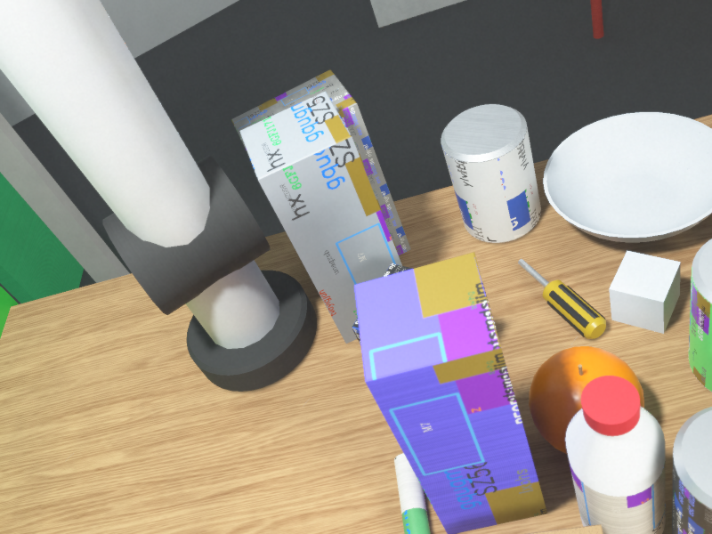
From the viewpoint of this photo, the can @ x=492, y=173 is 63 centimeters away.
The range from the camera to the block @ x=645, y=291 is 57 centimeters.
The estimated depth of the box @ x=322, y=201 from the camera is 56 centimeters.
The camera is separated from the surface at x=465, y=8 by 238 centimeters.
